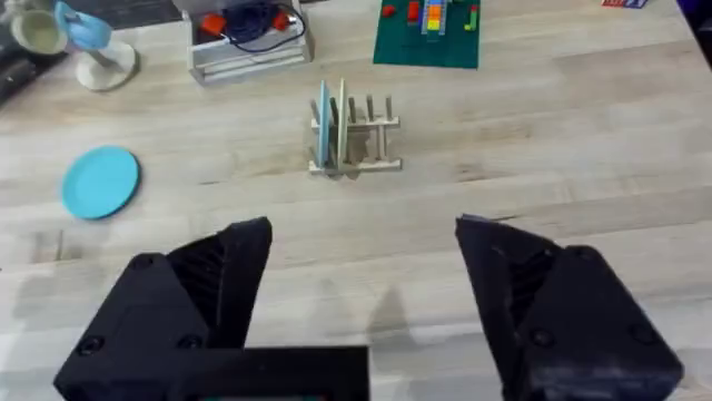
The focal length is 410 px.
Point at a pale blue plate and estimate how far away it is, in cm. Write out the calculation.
Pixel: (100, 183)
Endpoints: (67, 209), (132, 157)
Size in the image = sqrt((132 - 67)^2 + (209 - 157)^2) = 83 px
Real size: about 11.4 cm
Depth = focal length * real size / size in the image = 410 * 11.4 / 83 = 56.3 cm
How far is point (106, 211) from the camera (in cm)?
57.6
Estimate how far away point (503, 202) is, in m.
0.537
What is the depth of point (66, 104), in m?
0.664
